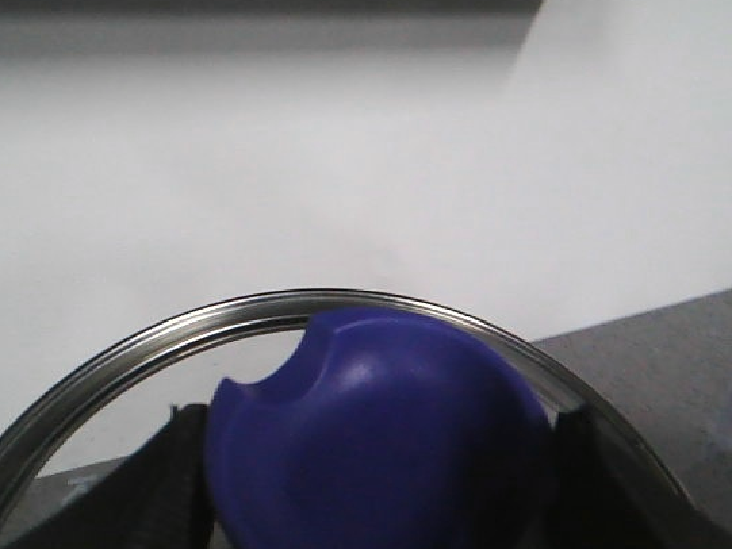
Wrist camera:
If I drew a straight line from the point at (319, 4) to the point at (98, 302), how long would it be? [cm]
Around 20.9 centimetres, point to point.
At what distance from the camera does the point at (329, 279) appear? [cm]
Somewhere near 46.1 centimetres.
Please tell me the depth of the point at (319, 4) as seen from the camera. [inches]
The depth is 14.2 inches.
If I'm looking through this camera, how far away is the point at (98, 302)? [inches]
15.4 inches or so.
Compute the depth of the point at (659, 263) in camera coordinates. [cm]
62.5 centimetres.
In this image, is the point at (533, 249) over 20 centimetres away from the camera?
Yes.
